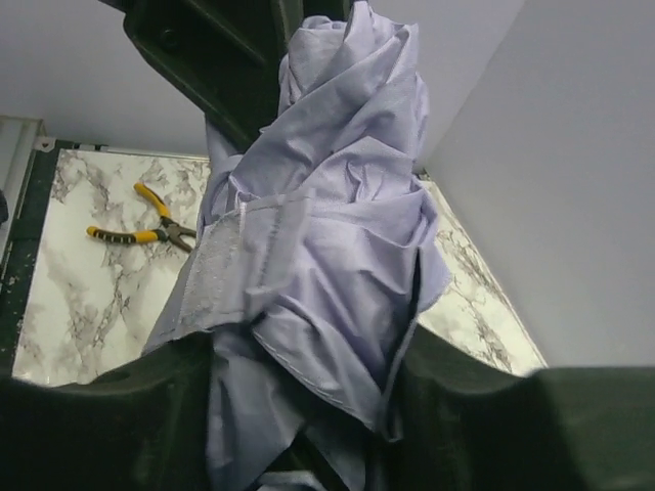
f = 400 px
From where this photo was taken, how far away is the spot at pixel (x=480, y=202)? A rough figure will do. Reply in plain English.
The camera sees the spot at pixel (x=480, y=202) at a depth of 0.79 m.
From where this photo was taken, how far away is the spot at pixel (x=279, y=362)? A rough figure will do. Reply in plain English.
The camera sees the spot at pixel (x=279, y=362) at a depth of 0.09 m.
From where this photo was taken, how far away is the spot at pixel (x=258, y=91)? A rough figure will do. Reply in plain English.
The camera sees the spot at pixel (x=258, y=91) at a depth of 0.12 m.
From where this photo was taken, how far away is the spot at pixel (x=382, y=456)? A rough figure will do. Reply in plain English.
The camera sees the spot at pixel (x=382, y=456) at a depth of 0.10 m.
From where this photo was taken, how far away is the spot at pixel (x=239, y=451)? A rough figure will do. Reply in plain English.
The camera sees the spot at pixel (x=239, y=451) at a depth of 0.09 m.
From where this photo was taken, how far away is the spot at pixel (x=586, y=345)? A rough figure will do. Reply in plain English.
The camera sees the spot at pixel (x=586, y=345) at a depth of 0.60 m.
